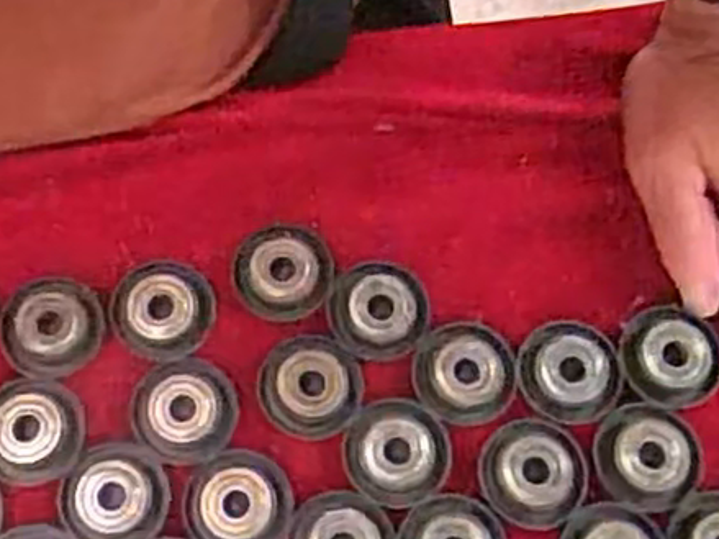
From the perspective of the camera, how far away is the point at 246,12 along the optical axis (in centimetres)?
32.4

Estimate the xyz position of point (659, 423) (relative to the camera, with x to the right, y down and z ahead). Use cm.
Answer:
(9.4, 4.9, 33.9)

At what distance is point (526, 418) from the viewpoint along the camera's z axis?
1.100 feet

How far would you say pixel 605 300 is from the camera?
1.152 feet

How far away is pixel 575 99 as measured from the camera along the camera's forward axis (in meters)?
0.369

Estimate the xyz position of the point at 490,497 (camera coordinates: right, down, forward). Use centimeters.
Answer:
(4.0, 7.0, 32.7)

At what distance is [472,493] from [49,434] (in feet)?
0.431

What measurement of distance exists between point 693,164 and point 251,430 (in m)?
0.164

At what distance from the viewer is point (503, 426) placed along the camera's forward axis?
33.4cm

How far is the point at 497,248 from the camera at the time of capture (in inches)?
14.14

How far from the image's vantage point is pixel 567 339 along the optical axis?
0.343m

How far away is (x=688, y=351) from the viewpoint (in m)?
0.345

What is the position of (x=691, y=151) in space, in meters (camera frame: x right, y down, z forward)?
(0.105, -0.037, 0.344)

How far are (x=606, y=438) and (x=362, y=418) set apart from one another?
7.6 centimetres

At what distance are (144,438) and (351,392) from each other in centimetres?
6.6

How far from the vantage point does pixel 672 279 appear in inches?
13.96

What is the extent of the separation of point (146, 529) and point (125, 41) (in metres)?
0.148

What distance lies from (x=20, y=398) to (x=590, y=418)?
0.178m
